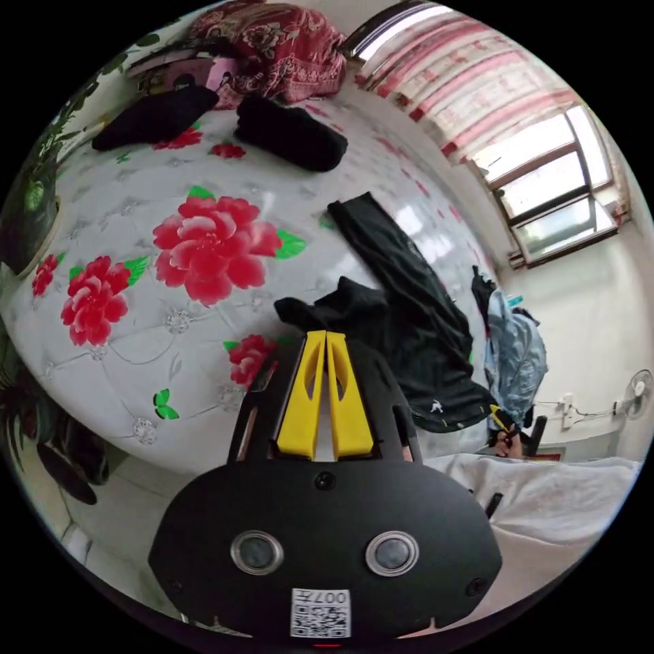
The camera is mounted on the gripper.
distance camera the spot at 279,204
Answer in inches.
It's about 11.6 in away.
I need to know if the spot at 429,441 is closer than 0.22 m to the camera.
No.
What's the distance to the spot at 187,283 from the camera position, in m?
Around 0.199 m.
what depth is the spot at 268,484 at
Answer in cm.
Somewhere near 4.4 cm.
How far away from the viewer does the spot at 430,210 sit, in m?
Its depth is about 0.763 m.
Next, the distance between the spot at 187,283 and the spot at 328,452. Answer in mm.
It's about 302 mm.
